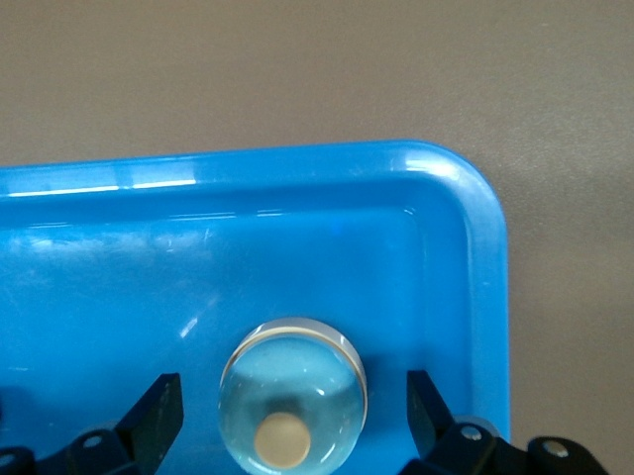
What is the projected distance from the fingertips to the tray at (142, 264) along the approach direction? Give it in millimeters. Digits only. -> 20
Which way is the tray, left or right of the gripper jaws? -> left
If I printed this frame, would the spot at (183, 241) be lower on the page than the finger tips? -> no
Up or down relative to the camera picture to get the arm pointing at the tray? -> up
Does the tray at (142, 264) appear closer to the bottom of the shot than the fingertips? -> no
